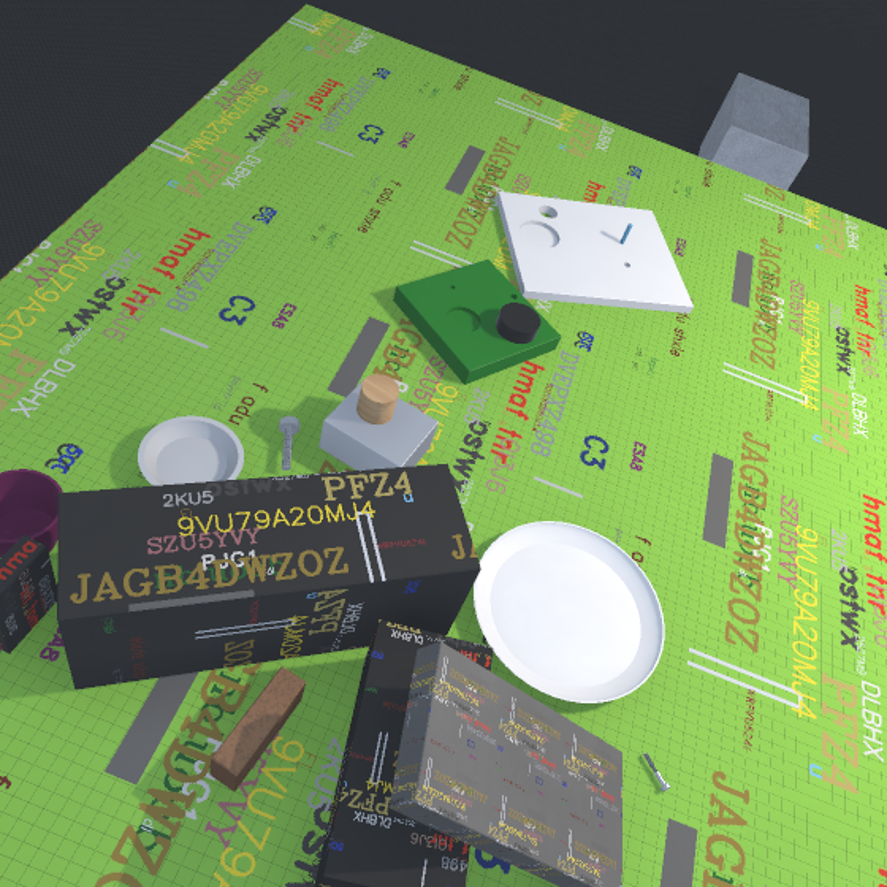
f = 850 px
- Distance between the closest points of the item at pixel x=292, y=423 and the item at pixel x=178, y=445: 1 in
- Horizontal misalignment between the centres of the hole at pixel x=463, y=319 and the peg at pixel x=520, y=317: 2 in
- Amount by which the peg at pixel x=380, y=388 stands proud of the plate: 1 in
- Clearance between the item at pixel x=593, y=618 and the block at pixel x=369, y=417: 3 in
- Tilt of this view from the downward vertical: 41°
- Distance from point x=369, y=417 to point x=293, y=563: 6 in
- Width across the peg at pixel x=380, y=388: 1 in
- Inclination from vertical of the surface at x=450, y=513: 90°
